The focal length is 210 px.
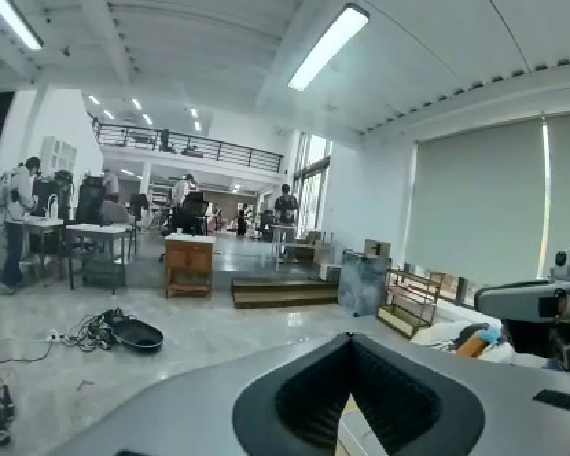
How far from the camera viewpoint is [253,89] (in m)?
2.788

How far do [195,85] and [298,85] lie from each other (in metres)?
1.640

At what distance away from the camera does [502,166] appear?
1369 millimetres

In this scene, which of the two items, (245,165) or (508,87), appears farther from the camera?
(245,165)

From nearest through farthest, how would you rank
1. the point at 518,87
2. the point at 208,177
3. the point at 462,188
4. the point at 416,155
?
the point at 518,87 → the point at 462,188 → the point at 416,155 → the point at 208,177

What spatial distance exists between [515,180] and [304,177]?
4.312 m

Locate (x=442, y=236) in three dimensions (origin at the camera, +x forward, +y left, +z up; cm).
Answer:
(205.4, -191.0, -10.3)

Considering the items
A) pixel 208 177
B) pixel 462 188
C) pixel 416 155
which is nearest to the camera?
pixel 462 188

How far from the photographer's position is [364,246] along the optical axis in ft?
10.769

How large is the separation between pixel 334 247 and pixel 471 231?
2.577m

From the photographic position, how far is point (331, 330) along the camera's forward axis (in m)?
2.162

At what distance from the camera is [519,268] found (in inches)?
45.08

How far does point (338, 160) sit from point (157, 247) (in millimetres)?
3917

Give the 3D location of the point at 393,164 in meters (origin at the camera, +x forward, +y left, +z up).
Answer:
(2.832, -1.624, 1.022)

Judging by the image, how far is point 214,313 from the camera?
2.397m

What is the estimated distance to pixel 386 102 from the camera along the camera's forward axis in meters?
2.384

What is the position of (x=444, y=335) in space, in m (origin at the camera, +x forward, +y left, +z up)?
(1.390, -1.401, -1.022)

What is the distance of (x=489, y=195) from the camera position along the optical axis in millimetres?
1508

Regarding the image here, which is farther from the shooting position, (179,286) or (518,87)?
(179,286)

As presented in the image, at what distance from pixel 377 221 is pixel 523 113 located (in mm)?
2465

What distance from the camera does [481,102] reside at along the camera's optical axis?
4.517 feet

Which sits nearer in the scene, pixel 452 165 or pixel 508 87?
pixel 508 87

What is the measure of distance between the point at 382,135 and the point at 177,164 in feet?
14.250
